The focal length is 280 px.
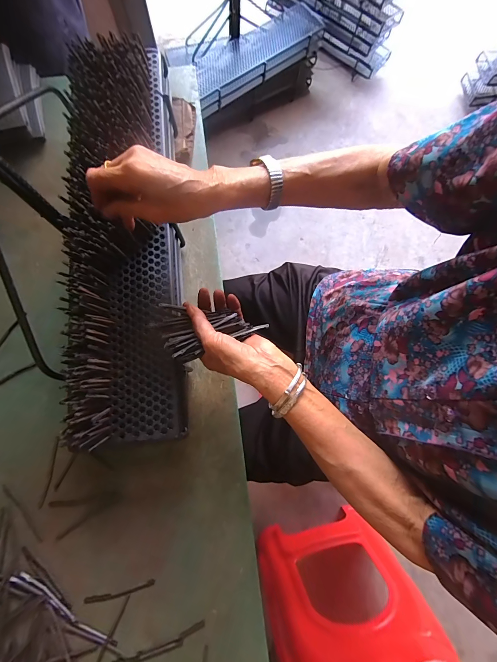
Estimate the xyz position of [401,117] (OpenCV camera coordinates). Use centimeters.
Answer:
(79.3, -110.6, 143.2)

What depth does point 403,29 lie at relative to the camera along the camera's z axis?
124.6 cm

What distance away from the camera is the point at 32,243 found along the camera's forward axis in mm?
476

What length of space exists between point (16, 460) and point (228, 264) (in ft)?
3.021

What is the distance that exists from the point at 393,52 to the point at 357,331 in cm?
171.2

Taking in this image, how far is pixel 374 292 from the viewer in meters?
0.425

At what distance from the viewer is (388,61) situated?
1345 mm

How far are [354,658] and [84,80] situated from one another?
3.634 feet

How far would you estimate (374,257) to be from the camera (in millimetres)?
1173

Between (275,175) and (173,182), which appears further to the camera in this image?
(275,175)

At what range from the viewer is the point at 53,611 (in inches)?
14.67

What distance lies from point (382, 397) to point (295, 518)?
0.873m

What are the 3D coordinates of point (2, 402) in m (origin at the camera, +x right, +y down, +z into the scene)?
(-0.380, 0.110, 0.420)

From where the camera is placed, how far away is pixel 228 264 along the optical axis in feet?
3.781

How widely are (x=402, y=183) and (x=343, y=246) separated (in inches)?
36.56

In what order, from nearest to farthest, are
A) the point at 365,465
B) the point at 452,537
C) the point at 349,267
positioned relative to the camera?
the point at 452,537 → the point at 365,465 → the point at 349,267

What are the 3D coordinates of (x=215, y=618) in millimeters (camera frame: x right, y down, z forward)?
(-46, 402, 389)

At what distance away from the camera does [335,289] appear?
490 mm

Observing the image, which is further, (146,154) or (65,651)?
(65,651)

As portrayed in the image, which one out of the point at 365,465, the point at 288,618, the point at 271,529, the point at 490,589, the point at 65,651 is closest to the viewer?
the point at 490,589

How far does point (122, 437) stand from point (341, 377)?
0.305m

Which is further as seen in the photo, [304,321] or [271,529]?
[271,529]

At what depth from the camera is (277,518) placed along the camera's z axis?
96.0 centimetres
